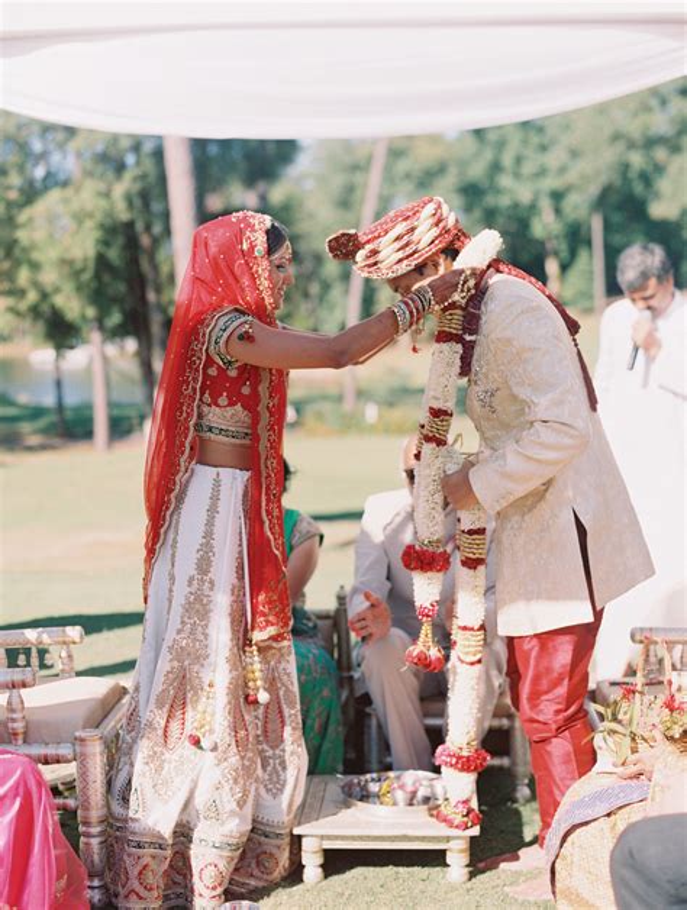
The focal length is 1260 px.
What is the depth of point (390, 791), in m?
4.566
